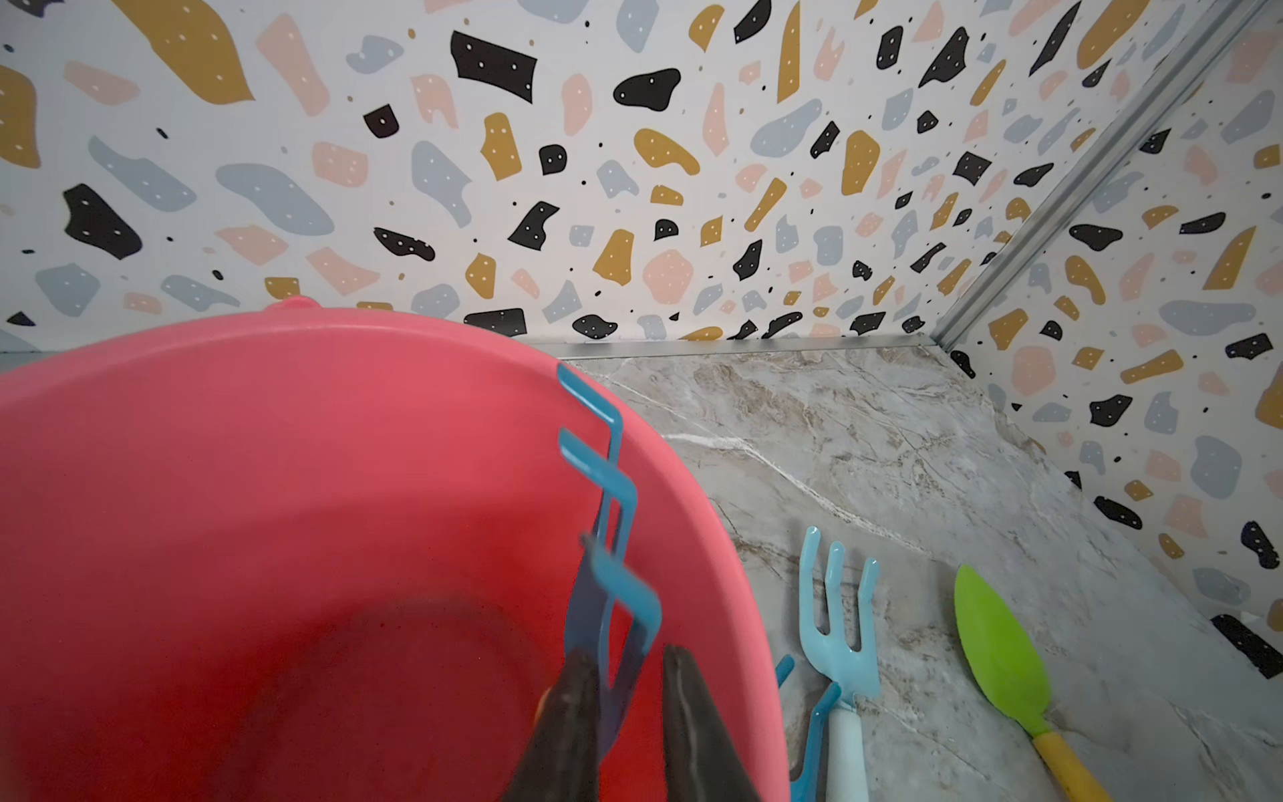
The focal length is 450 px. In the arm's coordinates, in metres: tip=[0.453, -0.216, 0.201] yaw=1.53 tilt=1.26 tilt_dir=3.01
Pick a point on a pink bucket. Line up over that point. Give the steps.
Pink bucket: pixel (276, 417)
Where the gripper would land: (537, 798)
Error right in the picture ≈ -0.112 m
Error up in the picture ≈ 0.072 m
Picture right, in the arm's axes = (cos(yaw), sin(yaw)) = (cos(1.53), sin(1.53)) = (0.041, 0.999)
Picture up, in the arm's axes = (-sin(yaw), cos(yaw)) = (-0.999, 0.041)
Move = error right × picture right + error up × picture up = -0.112 × (0.041, 0.999) + 0.072 × (-0.999, 0.041) = (-0.077, -0.109) m
Goal = tip + move = (0.453, -0.216) + (-0.077, -0.109) = (0.376, -0.325) m
Length of the move = √((-0.077)² + (-0.109)²) = 0.133 m
Lined up already (within 0.02 m)? 0.133 ≥ 0.02, so no
